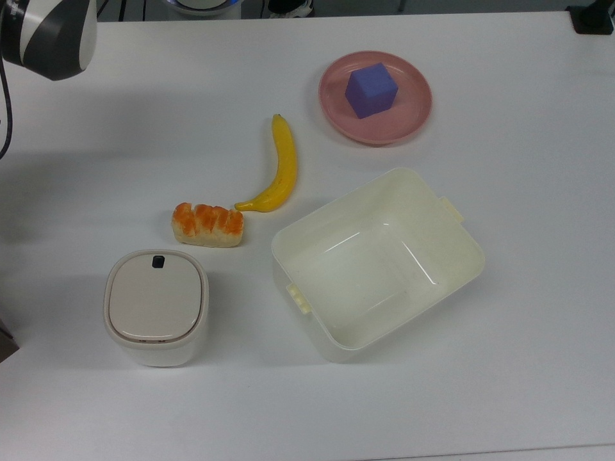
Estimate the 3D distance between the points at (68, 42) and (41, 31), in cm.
2.9
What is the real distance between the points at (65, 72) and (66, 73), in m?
0.003
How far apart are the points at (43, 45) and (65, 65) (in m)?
0.032
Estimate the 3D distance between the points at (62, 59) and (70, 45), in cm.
1.8
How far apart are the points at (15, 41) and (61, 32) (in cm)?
5.3
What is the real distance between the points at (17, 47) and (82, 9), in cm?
8.2
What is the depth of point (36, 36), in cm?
62.1
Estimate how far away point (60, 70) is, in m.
0.649
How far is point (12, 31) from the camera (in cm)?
61.9
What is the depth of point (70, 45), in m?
0.630
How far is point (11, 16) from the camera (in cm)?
61.4
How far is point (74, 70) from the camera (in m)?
0.660
